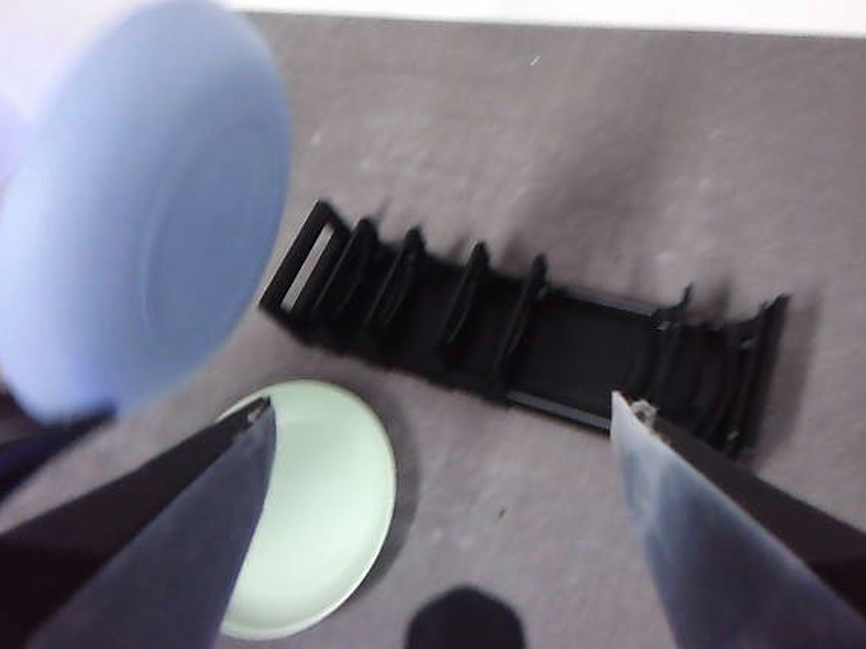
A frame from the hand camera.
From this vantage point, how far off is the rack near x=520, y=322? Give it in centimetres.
about 57.0 cm
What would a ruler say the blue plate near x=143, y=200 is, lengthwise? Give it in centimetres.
about 19.8 cm
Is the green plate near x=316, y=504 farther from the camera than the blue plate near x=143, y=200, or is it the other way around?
the green plate
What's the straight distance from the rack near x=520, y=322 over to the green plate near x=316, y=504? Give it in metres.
about 0.227 m
